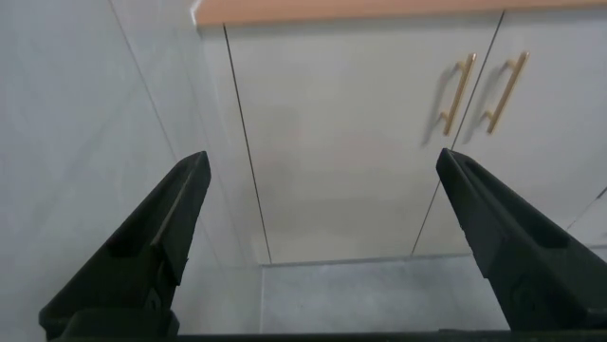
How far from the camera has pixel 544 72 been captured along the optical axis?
0.440 m

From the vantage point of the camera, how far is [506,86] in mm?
446

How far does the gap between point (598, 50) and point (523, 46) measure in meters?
0.111

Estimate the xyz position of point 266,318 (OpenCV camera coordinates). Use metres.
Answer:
(-0.102, 0.395, 0.839)

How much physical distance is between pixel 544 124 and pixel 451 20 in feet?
0.872

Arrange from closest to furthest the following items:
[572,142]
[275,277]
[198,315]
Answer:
[198,315]
[572,142]
[275,277]

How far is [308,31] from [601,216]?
760 millimetres

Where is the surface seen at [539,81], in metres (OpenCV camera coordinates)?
(0.348, -0.137, 0.449)

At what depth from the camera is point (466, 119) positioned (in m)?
0.488

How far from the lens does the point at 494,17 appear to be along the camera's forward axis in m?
0.384

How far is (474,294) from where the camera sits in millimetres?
866

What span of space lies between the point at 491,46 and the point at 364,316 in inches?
28.26

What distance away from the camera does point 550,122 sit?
1.634ft

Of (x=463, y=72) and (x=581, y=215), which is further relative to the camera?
(x=581, y=215)

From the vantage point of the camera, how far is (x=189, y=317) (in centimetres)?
35.5

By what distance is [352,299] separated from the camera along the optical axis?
87.4cm

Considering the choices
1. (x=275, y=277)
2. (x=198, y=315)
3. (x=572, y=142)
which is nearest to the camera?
(x=198, y=315)

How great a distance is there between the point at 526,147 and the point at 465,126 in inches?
5.32

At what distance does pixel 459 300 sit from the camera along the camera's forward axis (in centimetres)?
86.1

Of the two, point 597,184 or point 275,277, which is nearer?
point 597,184

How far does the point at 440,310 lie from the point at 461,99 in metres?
0.644

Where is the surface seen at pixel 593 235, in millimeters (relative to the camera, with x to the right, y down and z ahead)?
(685, 144, 719)

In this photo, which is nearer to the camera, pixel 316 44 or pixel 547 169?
pixel 316 44
